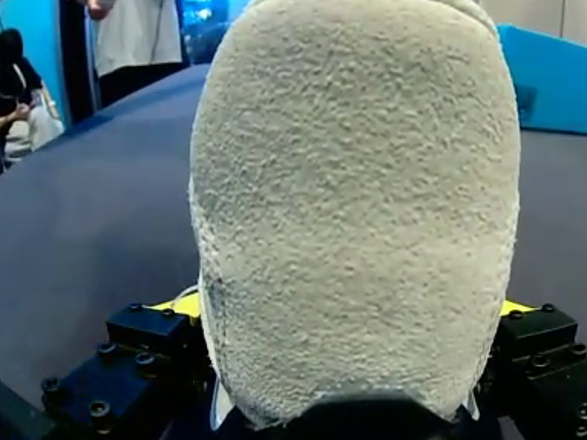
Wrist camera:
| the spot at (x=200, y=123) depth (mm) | 64 |
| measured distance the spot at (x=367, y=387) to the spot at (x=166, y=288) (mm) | 130 |
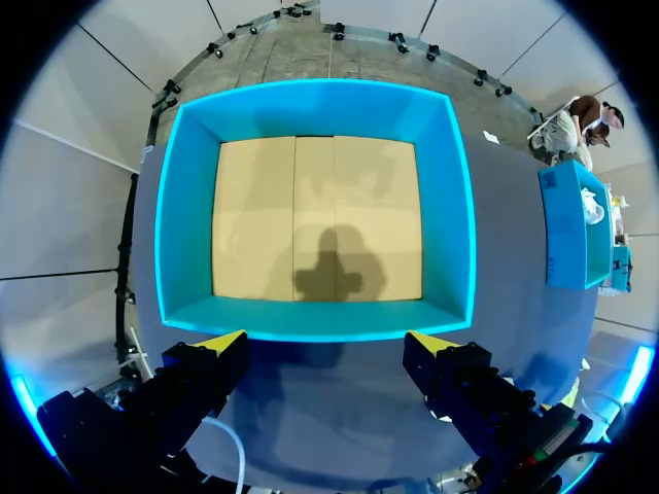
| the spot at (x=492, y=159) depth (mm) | 346 |
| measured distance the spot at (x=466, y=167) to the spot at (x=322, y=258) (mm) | 245 |
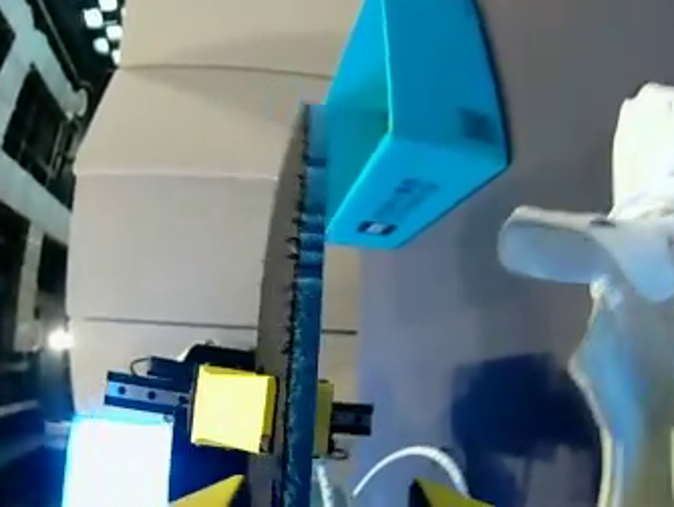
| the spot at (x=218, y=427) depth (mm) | 119 |
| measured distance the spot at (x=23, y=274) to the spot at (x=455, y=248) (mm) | 6183 |
